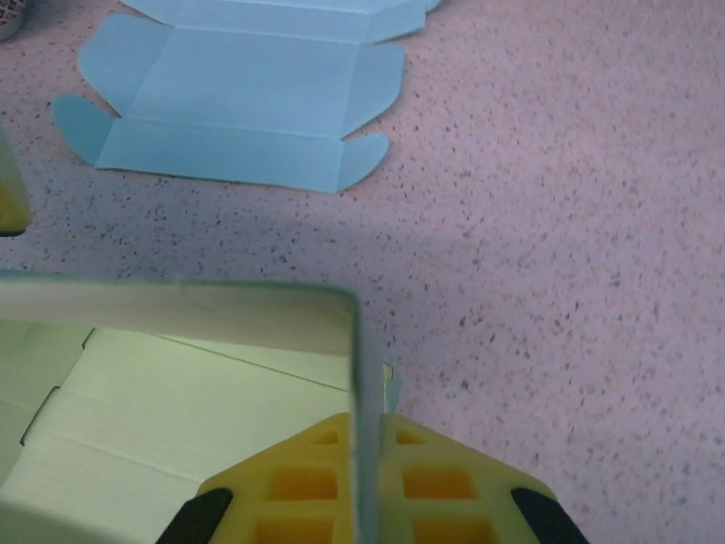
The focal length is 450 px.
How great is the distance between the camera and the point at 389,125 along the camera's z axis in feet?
0.94

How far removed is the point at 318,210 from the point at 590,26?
27.4 cm

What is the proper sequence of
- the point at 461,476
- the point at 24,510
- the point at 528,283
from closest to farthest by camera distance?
the point at 461,476
the point at 24,510
the point at 528,283

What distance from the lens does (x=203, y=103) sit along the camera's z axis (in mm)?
289

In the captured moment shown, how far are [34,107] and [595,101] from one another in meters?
0.38

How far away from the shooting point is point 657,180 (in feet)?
0.88

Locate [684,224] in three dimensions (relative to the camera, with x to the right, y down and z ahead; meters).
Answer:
(0.185, -0.030, 0.253)

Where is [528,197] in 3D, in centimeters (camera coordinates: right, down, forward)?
(9.7, -4.6, 26.0)

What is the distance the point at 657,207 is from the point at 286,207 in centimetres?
21.7

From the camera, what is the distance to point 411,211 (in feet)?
0.83

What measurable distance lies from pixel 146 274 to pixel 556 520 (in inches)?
8.84

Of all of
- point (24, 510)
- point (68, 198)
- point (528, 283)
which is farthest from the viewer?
point (68, 198)

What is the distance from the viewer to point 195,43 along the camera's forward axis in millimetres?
319

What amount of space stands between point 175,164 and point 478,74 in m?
0.21

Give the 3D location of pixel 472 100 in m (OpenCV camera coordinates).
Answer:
(0.074, -0.120, 0.300)

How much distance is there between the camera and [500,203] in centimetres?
25.7

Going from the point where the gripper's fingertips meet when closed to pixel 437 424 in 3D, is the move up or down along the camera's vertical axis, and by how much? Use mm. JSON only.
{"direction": "down", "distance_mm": 31}

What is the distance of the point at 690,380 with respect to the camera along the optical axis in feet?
0.69

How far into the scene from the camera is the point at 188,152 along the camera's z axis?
269 millimetres

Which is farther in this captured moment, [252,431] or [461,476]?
[252,431]

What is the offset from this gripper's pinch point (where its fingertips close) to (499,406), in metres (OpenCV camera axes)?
(0.060, 0.024, 0.108)

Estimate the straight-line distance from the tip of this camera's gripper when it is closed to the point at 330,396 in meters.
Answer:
0.11

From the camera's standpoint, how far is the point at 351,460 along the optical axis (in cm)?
7.0

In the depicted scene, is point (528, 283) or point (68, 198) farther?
point (68, 198)

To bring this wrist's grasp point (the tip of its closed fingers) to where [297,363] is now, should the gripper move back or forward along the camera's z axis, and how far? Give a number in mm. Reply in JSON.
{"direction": "forward", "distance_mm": 110}

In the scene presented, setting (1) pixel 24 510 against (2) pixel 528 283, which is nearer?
(1) pixel 24 510
